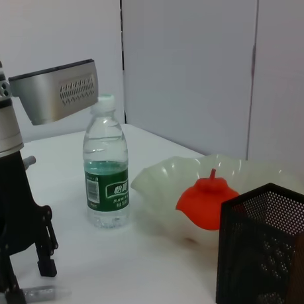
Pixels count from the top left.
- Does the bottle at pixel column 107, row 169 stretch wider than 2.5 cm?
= yep
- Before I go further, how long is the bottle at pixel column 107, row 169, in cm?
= 17.8
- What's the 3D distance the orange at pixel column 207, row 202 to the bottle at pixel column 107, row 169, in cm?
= 13.0
